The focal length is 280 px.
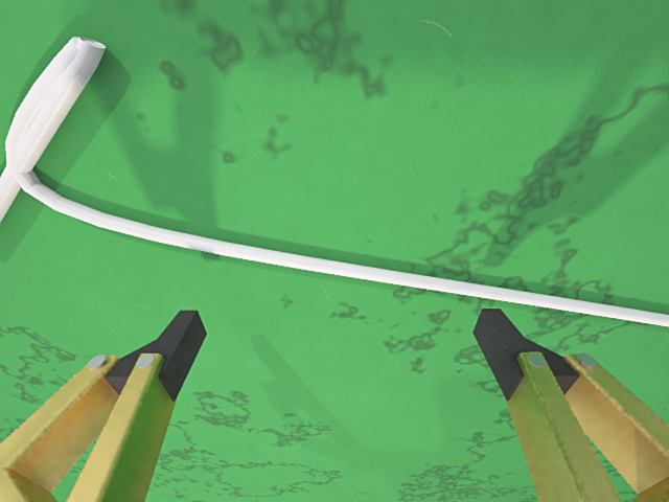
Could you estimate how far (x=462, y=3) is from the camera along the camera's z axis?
0.069 m

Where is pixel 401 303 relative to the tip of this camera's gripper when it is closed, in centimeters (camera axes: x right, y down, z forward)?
(2.9, -0.3, 2.0)

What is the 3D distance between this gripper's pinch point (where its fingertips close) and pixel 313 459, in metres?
0.205

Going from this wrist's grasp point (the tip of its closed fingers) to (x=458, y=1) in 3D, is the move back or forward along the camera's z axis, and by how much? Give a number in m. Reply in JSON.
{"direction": "back", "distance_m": 0.042}

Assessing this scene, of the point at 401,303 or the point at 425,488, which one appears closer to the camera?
the point at 401,303

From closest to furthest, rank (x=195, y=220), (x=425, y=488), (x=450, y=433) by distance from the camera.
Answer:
(x=195, y=220), (x=450, y=433), (x=425, y=488)

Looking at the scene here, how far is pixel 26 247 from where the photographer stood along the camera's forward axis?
11.7 cm

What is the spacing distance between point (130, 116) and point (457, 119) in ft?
0.323

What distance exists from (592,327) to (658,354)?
0.048 m

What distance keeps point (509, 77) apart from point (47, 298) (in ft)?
0.672

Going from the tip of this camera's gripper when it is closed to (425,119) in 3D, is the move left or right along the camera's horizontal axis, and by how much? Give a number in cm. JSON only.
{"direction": "right", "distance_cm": 2.6}

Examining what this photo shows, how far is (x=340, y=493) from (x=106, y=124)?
37.0cm

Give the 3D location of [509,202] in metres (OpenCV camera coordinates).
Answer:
(0.061, -0.017, 0.100)

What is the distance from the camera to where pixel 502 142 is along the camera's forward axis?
8.8 cm

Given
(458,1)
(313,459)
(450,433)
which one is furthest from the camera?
(313,459)

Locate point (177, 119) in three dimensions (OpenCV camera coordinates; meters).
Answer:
(-0.048, -0.040, 0.086)

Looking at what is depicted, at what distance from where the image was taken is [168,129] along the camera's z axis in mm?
88

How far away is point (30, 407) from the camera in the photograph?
0.659ft

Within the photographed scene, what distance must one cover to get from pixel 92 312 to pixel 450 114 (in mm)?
177

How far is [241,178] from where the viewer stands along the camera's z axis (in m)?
0.097

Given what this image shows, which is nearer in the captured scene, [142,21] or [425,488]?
[142,21]

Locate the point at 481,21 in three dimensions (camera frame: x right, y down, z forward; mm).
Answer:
(37, -57, 71)

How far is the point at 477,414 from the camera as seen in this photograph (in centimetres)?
19.1

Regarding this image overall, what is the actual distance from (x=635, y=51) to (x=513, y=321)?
0.106 metres

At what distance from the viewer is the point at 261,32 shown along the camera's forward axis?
0.241 ft

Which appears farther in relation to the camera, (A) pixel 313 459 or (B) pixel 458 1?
(A) pixel 313 459

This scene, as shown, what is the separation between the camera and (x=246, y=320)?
14.0 centimetres
